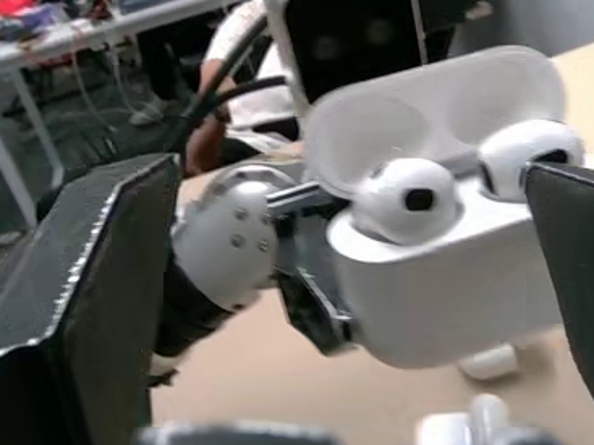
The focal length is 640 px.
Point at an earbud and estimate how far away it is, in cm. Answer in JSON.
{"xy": [525, 143], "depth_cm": 13.0}
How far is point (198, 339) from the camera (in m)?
0.299
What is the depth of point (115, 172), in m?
0.083
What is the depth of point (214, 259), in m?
0.270
